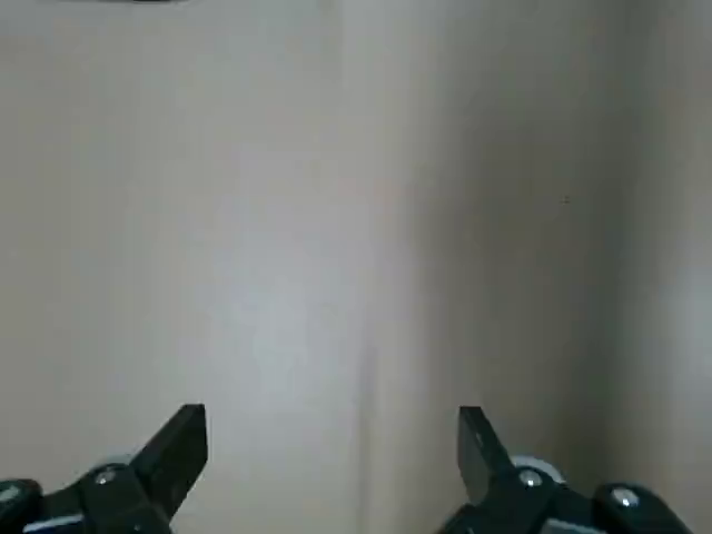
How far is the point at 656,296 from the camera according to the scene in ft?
2.02

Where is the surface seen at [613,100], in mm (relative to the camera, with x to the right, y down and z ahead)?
(351, -237, 588)

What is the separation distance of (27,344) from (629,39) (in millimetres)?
942

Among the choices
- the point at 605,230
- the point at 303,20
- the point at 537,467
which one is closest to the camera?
the point at 537,467

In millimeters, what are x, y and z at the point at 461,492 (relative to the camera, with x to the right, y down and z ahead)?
(153, 325, 635)

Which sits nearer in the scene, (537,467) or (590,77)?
(537,467)

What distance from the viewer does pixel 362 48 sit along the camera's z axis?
575mm

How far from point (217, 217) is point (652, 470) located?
2.403 ft

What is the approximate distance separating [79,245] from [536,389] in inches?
27.07

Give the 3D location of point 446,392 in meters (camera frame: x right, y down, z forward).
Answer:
(0.128, 0.172, 0.624)

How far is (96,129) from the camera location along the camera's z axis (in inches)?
23.02

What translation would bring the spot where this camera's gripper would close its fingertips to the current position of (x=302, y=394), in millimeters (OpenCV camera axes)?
(-72, 124, 464)

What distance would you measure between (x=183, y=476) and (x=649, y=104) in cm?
71.0

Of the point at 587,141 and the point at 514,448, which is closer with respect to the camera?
the point at 587,141

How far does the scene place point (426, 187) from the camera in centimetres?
60.5

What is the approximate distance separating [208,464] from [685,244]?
75.7 cm

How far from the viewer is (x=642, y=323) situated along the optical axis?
2.030ft

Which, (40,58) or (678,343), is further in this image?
(678,343)

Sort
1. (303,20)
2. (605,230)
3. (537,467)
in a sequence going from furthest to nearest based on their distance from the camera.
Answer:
1. (605,230)
2. (303,20)
3. (537,467)

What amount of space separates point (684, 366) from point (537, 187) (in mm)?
341

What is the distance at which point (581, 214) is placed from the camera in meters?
0.60

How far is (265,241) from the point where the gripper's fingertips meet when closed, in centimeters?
46.5

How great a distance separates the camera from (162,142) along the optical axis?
1.923 feet

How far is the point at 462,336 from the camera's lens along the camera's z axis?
62.4cm

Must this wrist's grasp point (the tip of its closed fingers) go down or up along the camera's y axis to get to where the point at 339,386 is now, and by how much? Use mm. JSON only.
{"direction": "down", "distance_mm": 112}

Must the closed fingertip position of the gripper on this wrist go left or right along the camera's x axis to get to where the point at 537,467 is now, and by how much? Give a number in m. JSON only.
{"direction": "right", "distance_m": 0.050}

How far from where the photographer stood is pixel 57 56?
1.892 feet
